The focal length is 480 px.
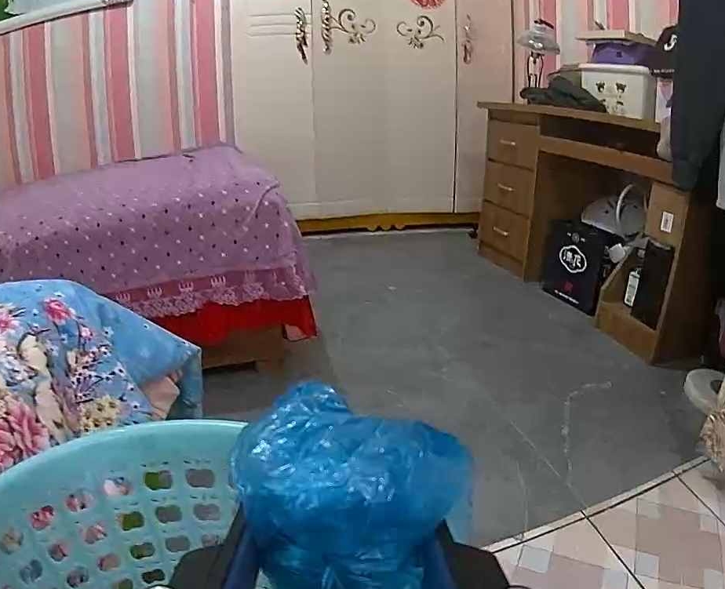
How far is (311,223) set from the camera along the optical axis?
253.8cm

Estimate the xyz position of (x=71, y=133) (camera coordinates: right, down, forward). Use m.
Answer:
(-1.725, -1.064, 2.454)

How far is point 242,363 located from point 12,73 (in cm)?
256.5

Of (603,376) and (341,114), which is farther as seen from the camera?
(341,114)

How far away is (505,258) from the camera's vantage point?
2.088 meters

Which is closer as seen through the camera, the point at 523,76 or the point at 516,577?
the point at 516,577

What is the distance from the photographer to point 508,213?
2.025 m

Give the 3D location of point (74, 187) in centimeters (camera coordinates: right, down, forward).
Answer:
(-97.7, -41.6, 144.2)

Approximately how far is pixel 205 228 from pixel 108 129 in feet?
6.984

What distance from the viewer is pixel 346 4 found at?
218.9cm

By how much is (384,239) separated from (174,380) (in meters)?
2.006

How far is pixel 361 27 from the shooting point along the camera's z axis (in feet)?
7.391

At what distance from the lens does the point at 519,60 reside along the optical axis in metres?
2.559

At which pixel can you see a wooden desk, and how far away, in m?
(570, 183), 1.821 m

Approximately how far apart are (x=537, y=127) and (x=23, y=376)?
1880mm

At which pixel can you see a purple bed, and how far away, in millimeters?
(83,219), 935 millimeters

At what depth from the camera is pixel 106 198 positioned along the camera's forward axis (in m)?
1.051

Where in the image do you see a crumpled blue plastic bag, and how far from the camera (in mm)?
(348,496), 97 mm

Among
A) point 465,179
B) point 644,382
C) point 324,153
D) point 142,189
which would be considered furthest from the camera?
point 465,179

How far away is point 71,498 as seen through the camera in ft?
0.655
